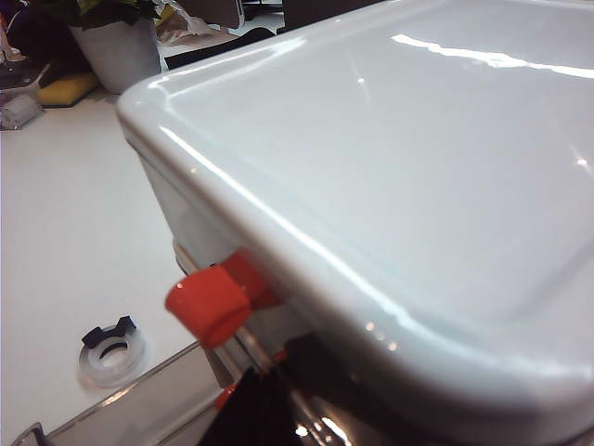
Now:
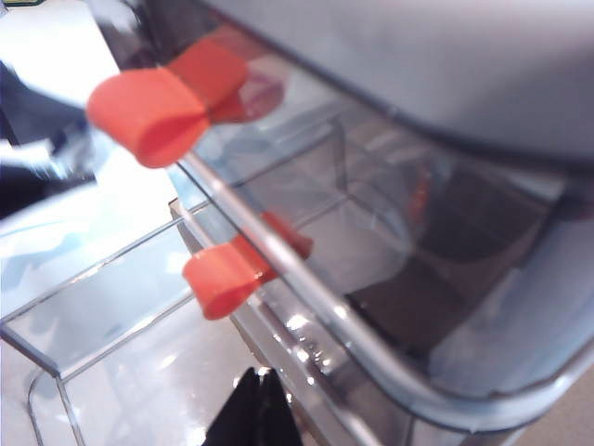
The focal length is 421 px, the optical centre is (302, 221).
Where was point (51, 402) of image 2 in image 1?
out of view
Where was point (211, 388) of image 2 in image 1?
out of view
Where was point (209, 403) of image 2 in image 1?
out of view
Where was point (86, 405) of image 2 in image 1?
out of view
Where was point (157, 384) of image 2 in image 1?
out of view
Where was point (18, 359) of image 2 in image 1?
out of view
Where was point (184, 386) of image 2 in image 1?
out of view
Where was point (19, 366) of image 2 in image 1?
out of view
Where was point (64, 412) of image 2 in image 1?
out of view
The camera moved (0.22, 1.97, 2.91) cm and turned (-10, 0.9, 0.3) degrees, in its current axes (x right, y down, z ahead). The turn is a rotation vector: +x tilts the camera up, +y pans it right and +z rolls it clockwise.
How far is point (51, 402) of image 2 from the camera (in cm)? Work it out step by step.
Same point in image 1: out of view, so can't triangulate
Estimated depth ≈ 26.2 cm
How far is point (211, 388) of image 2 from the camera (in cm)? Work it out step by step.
Same point in image 1: out of view, so can't triangulate
Estimated depth ≈ 25.7 cm
